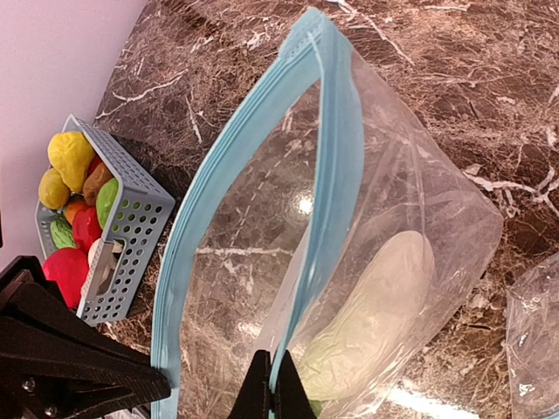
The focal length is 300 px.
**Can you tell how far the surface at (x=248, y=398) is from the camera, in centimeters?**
6.5 centimeters

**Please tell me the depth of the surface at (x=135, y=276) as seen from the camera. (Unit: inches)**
13.3 inches

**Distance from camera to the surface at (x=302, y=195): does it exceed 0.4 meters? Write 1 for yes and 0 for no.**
0

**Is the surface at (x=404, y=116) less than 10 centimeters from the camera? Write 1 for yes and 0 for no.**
0

